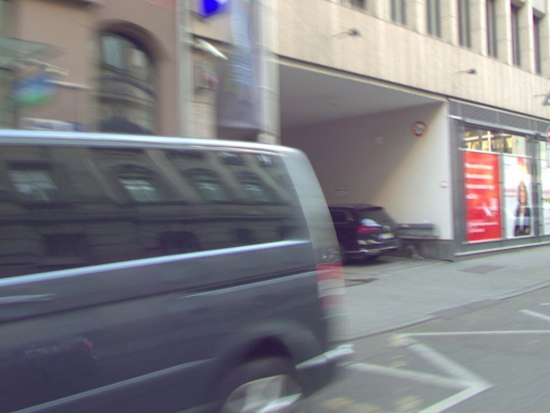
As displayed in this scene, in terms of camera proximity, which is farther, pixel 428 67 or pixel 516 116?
pixel 516 116

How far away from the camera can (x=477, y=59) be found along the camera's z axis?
1597 cm

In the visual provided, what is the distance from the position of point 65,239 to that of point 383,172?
47.5ft

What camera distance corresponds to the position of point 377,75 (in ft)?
41.8

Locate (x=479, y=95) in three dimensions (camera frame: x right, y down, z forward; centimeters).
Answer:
(555, -293, 1606)

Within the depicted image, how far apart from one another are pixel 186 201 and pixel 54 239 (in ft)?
2.66

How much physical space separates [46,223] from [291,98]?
39.7ft

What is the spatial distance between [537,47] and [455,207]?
8.33m

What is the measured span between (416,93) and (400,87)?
0.90m

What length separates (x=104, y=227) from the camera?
2.61 m

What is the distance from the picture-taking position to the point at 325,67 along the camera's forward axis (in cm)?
1149

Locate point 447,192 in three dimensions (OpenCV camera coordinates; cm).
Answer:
(440, -35, 1512)

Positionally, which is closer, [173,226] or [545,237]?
[173,226]

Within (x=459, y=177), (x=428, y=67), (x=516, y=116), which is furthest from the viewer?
(x=516, y=116)

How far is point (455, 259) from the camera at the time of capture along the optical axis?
1505cm

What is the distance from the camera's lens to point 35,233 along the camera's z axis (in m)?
2.42

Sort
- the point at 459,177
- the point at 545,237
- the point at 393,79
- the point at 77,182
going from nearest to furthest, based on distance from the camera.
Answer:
1. the point at 77,182
2. the point at 393,79
3. the point at 459,177
4. the point at 545,237

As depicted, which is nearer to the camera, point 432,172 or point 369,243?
point 369,243

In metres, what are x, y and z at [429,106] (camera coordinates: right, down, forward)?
(4.04, -2.55, 15.39)

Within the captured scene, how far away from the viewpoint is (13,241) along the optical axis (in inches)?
93.3

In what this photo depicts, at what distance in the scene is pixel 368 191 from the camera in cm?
1686

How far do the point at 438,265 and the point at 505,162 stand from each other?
4.88m

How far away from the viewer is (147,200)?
2795 millimetres
